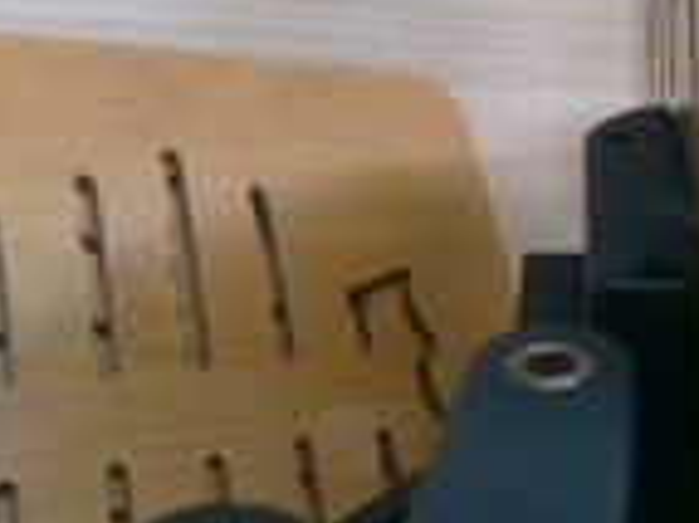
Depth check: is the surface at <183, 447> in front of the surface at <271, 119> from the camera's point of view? yep
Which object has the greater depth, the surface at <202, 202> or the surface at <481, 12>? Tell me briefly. The surface at <481, 12> is further away.
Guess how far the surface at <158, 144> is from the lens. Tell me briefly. About 0.197 m from the camera.
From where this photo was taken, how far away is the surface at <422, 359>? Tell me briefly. The camera is 0.202 m from the surface at <422, 359>.
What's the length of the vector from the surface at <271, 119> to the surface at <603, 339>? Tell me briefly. Approximately 0.140 m.
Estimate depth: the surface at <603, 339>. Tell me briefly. Roughly 0.077 m from the viewpoint.
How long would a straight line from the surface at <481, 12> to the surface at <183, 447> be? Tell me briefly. I get 0.139 m.
